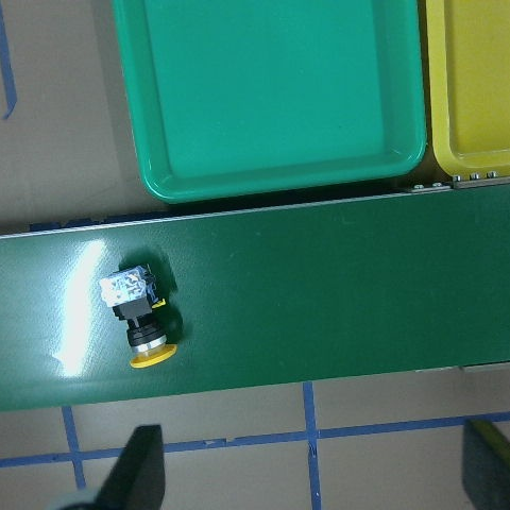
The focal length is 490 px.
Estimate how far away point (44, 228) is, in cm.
47.1
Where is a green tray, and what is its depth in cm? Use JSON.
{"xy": [257, 96], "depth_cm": 44.6}
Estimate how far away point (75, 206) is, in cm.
46.7
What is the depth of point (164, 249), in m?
0.405
